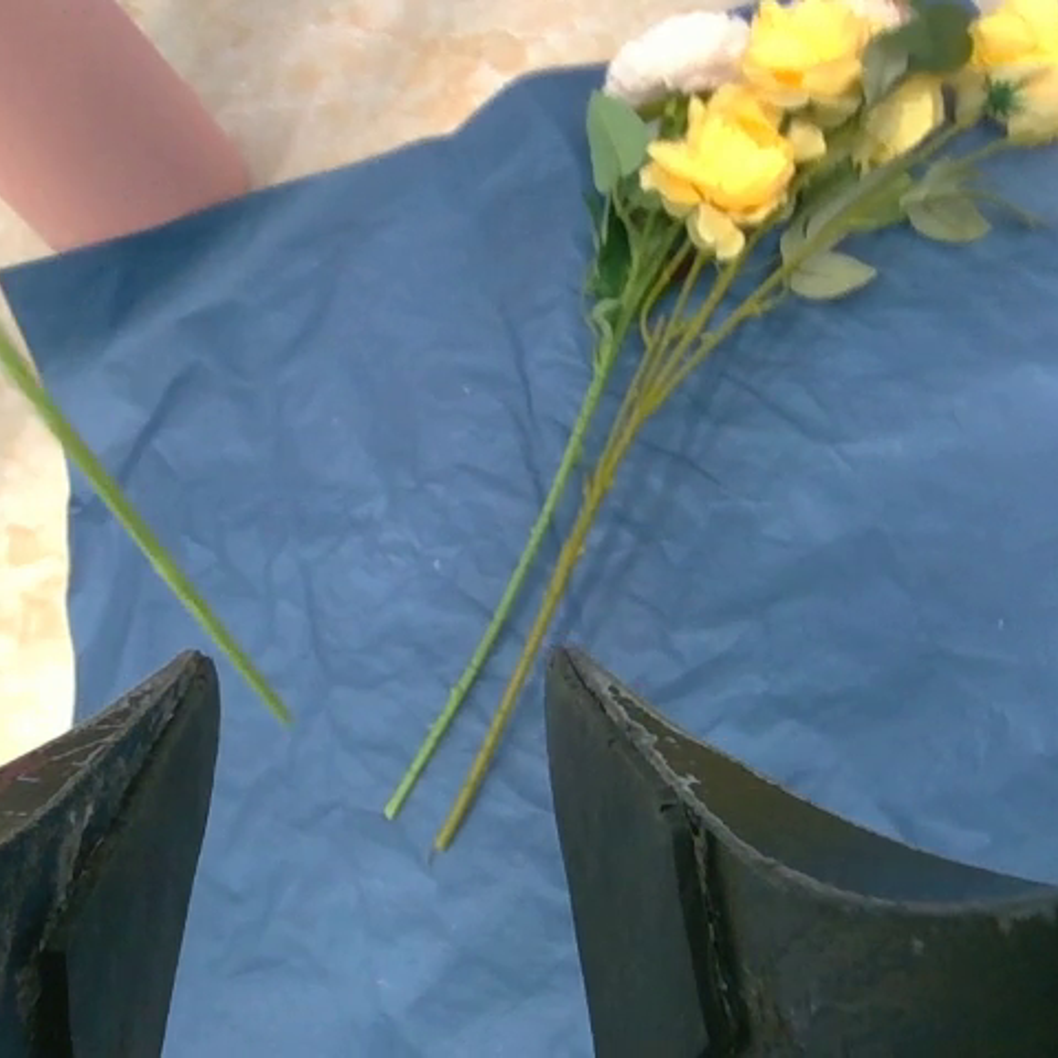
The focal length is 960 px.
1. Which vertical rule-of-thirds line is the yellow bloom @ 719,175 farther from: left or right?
left
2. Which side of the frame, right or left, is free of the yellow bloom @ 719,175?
left
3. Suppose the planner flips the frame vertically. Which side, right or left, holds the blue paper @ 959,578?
right
